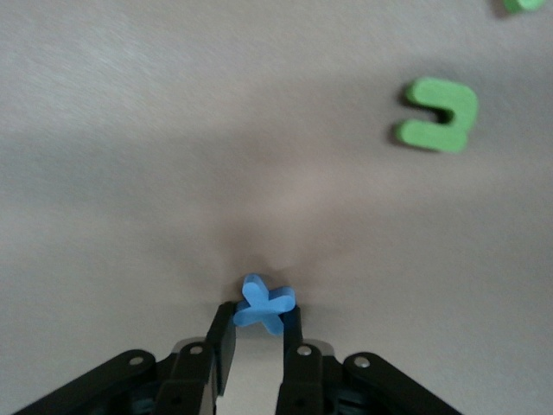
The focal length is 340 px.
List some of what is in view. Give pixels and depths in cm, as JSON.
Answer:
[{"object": "blue x-shaped letter", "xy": [262, 304], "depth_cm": 14.5}, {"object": "green u-shaped letter", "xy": [463, 110], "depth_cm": 11.7}]

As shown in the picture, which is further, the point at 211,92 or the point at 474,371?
the point at 474,371

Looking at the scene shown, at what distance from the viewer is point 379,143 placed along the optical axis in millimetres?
127

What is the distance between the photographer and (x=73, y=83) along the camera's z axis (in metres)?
0.12

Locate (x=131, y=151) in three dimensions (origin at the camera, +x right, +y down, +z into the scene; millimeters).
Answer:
(-58, -23, 132)

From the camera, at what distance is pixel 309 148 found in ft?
0.42

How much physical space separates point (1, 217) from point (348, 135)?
150 mm

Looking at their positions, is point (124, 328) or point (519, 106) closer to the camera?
point (519, 106)

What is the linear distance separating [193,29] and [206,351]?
0.11 metres

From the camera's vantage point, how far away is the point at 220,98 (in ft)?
0.41

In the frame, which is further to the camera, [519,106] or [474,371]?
[474,371]

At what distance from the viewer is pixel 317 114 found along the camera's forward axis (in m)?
0.12

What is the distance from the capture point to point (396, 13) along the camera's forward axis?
11.3cm

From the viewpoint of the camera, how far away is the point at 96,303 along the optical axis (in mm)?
156

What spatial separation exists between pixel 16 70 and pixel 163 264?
0.09 meters

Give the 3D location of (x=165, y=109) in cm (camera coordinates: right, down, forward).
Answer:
(-4.3, -3.8, 12.6)

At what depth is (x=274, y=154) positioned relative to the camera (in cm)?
13.0

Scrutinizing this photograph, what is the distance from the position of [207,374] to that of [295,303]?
2.07 inches
